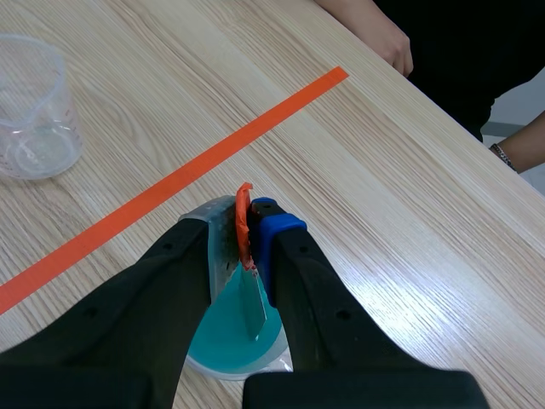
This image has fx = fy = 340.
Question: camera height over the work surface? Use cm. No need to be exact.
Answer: 30

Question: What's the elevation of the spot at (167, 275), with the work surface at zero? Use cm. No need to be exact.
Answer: 22

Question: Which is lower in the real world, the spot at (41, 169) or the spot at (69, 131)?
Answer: spot at (41, 169)

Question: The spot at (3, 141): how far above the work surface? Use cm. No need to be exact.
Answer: 6

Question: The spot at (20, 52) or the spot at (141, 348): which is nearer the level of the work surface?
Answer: spot at (20, 52)

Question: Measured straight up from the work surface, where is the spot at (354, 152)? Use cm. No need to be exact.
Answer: 0

